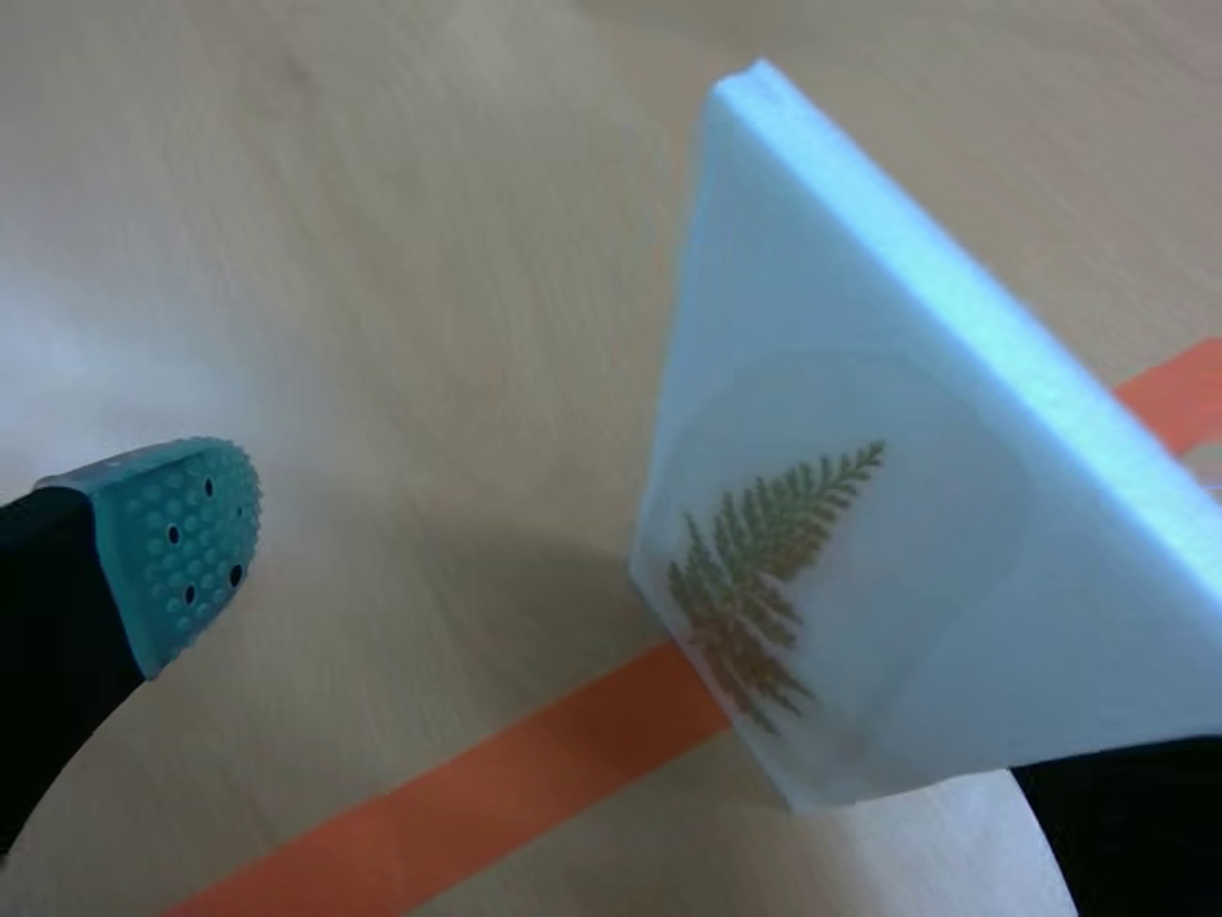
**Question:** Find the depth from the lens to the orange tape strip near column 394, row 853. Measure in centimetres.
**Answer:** 13.6

